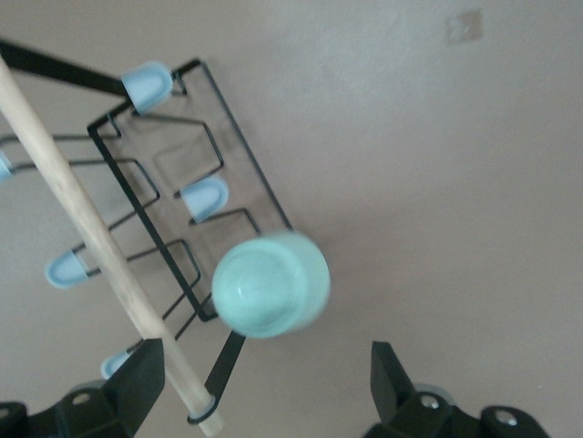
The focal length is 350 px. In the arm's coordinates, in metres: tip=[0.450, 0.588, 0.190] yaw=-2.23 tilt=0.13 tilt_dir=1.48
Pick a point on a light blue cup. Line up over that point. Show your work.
Light blue cup: at (271, 280)
Where the gripper would land: (286, 296)
Gap right in the image ≈ -0.010 m
Gap up in the image ≈ 0.010 m
Image right, in the arm's axes = (cos(yaw), sin(yaw)) = (cos(-2.23), sin(-2.23)) = (-0.612, -0.790)
Image up, in the arm's axes = (-sin(yaw), cos(yaw)) = (0.790, -0.612)
Move = gap right · image right + gap up · image up = -0.010 · (-0.612, -0.790) + 0.010 · (0.790, -0.612) = (0.014, 0.002) m
New position = tip + move = (0.450, 0.588) + (0.014, 0.002) = (0.464, 0.590) m
Distance to move = √(0.014² + 0.002²) = 0.014 m
Lined up before the move (within 0.02 m)? 0.014 < 0.02, so yes
